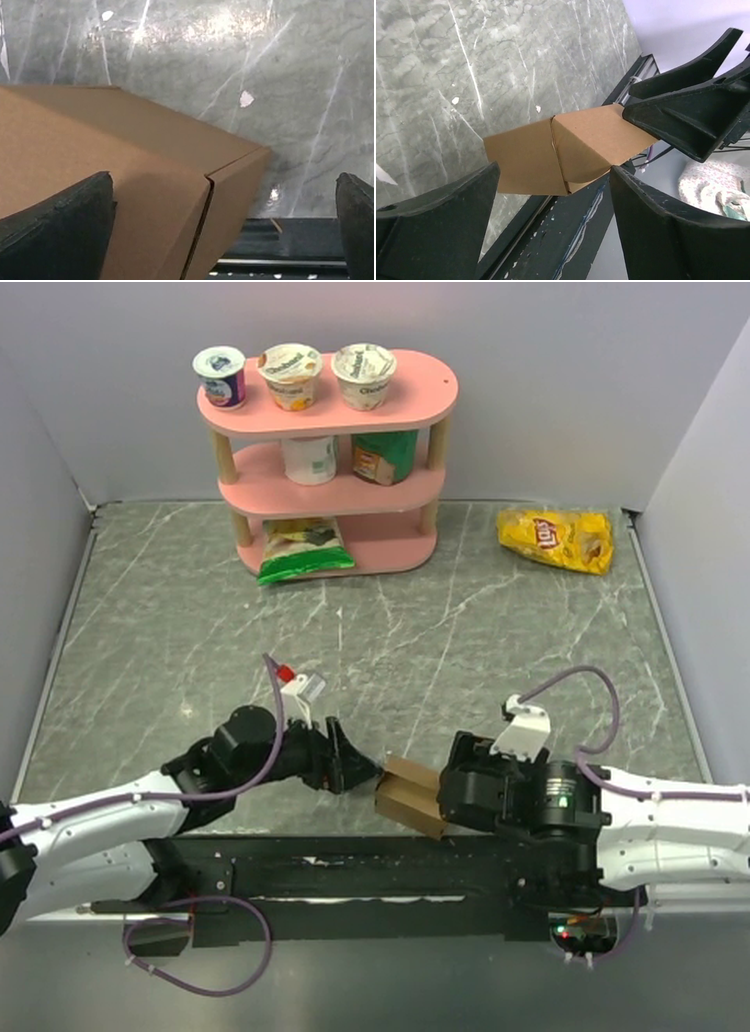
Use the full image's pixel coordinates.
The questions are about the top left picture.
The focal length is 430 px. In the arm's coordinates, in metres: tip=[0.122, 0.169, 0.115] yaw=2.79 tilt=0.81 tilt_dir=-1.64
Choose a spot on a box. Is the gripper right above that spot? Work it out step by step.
Box: pixel (67, 167)
Going straight down, the gripper lands at: (286, 144)
Error right in the picture ≈ -0.062 m
Error up in the picture ≈ 0.004 m
Picture right, in the arm's axes = (cos(yaw), sin(yaw)) = (cos(2.79), sin(2.79)) = (-0.939, 0.344)
Picture up, in the arm's axes = (-sin(yaw), cos(yaw)) = (-0.344, -0.939)
Move = error right × picture right + error up × picture up = -0.062 × (-0.939, 0.344) + 0.004 × (-0.344, -0.939) = (0.057, -0.025) m
Target = tip + move = (0.122, 0.169) + (0.057, -0.025) = (0.179, 0.144) m
Distance to move = √(0.057² + (-0.025)²) = 0.062 m
Lined up (within 0.02 m)? 0.062 ≥ 0.02, so no
